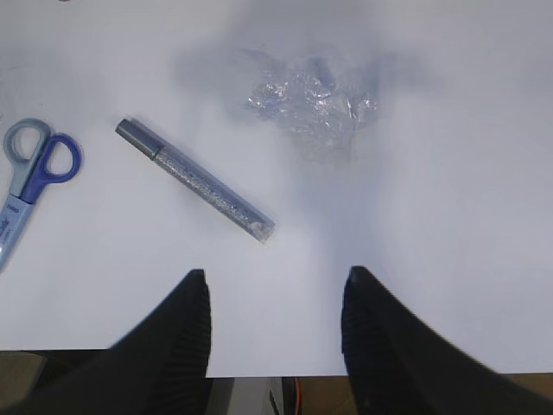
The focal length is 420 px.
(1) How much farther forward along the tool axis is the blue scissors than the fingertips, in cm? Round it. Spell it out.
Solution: nineteen centimetres
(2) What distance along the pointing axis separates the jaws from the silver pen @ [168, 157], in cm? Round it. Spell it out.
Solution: eighteen centimetres
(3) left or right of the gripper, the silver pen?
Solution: left
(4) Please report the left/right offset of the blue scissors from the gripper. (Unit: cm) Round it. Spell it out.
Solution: left seventeen centimetres
